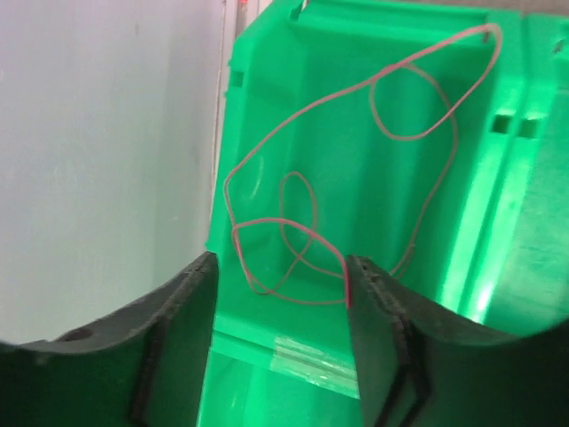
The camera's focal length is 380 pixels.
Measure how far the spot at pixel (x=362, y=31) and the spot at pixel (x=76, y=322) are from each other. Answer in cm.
Just about 21.0 cm.
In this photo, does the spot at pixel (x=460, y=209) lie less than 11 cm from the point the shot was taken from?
No.
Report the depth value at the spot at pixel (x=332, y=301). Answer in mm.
Roughly 235 mm from the viewpoint.
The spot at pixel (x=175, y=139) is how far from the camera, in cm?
About 26.3 cm.
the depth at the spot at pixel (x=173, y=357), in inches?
Somewhere near 3.5 in.
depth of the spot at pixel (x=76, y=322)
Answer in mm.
206 mm.
